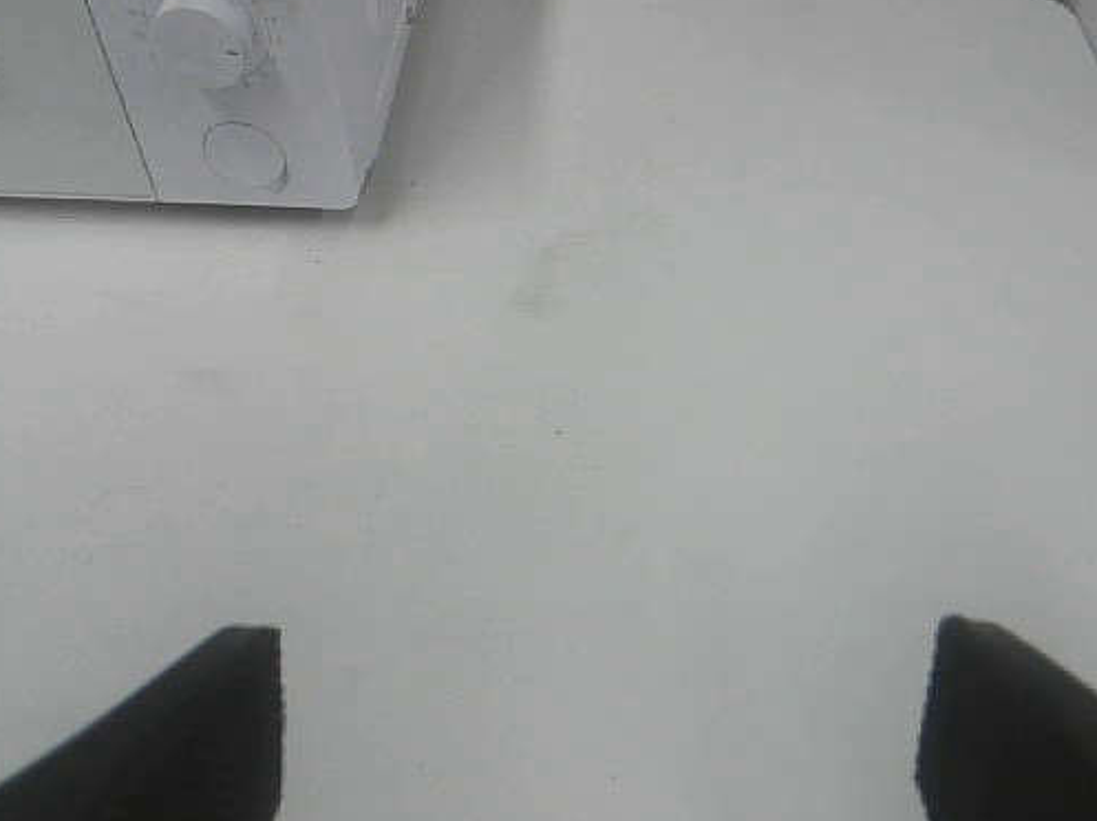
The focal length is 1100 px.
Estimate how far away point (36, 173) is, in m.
0.501
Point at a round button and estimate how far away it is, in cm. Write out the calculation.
Location: (243, 155)
Endpoints: (206, 154), (283, 154)
Apparent size = 283 − 206 = 77 px
Physical size ≈ 3.4 cm
Distance from the camera = focal length × physical size / apparent size = 1100 × 3.4 / 77 = 48.6 cm
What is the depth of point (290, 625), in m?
0.382
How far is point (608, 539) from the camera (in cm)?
41.0
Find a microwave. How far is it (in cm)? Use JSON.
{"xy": [215, 67], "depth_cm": 43.5}
